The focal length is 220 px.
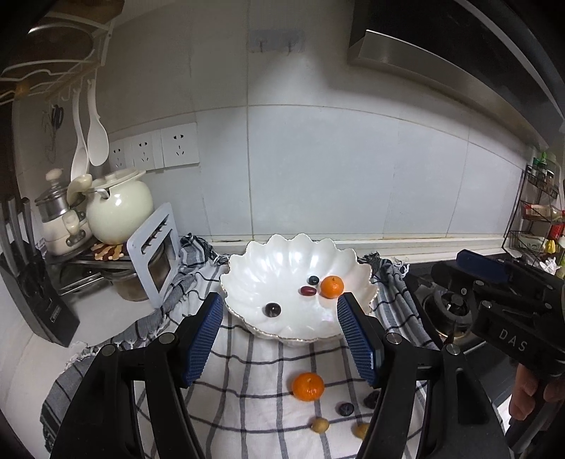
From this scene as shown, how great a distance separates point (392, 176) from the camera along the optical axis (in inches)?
17.71

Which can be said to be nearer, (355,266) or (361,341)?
(361,341)

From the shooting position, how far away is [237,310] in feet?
1.09

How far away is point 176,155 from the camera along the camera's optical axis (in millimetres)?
409

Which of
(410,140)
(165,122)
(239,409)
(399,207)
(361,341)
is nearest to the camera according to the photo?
(361,341)

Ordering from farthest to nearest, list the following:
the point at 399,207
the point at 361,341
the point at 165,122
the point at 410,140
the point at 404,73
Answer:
the point at 399,207
the point at 410,140
the point at 165,122
the point at 404,73
the point at 361,341

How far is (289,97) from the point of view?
1.191 ft

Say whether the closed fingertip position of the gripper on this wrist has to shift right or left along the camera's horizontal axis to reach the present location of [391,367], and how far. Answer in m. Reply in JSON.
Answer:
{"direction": "right", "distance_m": 0.040}

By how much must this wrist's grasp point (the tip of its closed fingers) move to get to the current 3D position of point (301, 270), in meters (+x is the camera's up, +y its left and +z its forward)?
(-0.034, -0.048, 0.352)

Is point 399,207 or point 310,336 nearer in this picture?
point 310,336

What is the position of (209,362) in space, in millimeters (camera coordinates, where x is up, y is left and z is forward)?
(-196, 112, 293)

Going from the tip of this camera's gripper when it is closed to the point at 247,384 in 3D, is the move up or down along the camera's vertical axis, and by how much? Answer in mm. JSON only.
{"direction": "down", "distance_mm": 179}

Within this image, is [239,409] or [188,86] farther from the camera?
[188,86]

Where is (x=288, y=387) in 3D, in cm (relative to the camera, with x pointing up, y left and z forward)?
(-21.5, -1.2, 26.3)

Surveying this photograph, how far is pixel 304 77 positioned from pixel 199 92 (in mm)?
213

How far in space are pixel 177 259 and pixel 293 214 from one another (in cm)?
29.4

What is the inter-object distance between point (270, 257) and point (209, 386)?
0.30 metres

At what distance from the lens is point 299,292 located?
1.416 ft

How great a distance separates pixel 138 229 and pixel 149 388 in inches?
13.66

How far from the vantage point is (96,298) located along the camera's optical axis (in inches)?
15.07

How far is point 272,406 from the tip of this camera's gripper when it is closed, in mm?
224

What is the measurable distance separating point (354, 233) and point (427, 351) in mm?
486

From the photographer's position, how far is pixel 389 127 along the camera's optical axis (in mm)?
389

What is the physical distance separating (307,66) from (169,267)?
53.3 cm

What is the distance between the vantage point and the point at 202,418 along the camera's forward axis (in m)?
0.21

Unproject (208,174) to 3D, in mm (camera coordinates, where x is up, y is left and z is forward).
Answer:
(142, 154, 441)

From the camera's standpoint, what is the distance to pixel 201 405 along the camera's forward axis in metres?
0.23
